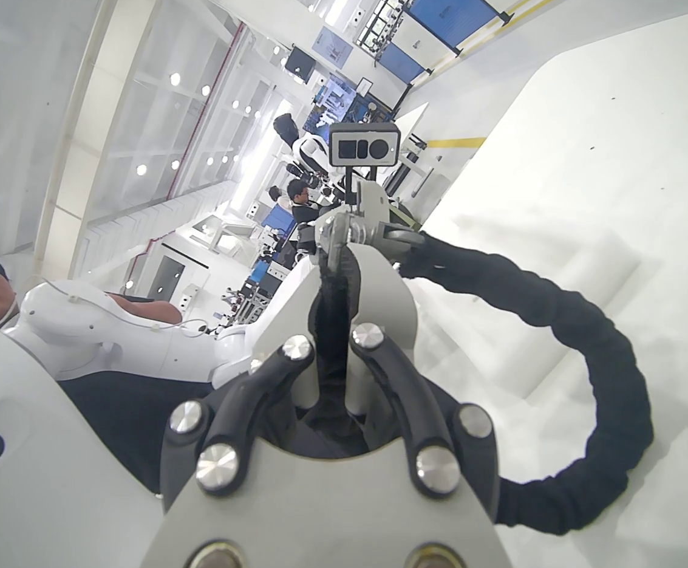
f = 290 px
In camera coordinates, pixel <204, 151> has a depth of 5.558 m.
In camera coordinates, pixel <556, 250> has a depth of 0.272 m.
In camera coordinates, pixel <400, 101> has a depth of 5.328 m.
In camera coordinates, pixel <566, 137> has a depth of 0.377 m.
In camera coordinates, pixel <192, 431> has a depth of 0.069 m.
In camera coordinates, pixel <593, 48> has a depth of 0.402 m.
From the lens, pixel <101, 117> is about 3.426 m away.
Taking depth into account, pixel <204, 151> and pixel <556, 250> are 6.602 m apart.
